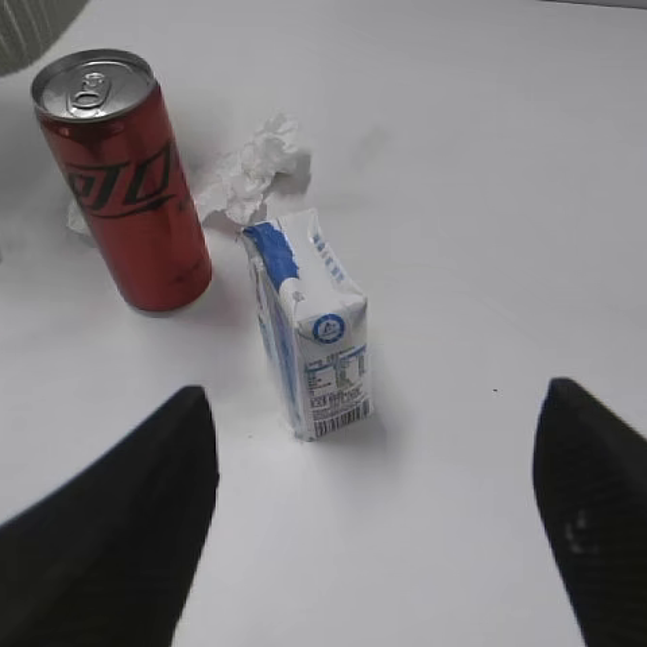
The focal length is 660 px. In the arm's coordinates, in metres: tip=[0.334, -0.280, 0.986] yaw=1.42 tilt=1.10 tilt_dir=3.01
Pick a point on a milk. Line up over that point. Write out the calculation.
Milk: at (313, 330)
Spot straight below the gripper: below the image
Gap right in the image ≈ -0.030 m
Gap up in the image ≈ 0.106 m
Image right, in the arm's axes = (cos(yaw), sin(yaw)) = (cos(1.42), sin(1.42)) = (0.150, 0.989)
Image up, in the arm's axes = (-sin(yaw), cos(yaw)) = (-0.989, 0.150)
Move = gap right × image right + gap up × image up = -0.030 × (0.150, 0.989) + 0.106 × (-0.989, 0.150) = (-0.109, -0.014) m
Goal = tip + move = (0.334, -0.280) + (-0.109, -0.014) = (0.225, -0.294) m
Distance to move = √((-0.109)² + (-0.014)²) = 0.110 m
Lined up before moving (within 0.02 m)? 0.110 ≥ 0.02, so no
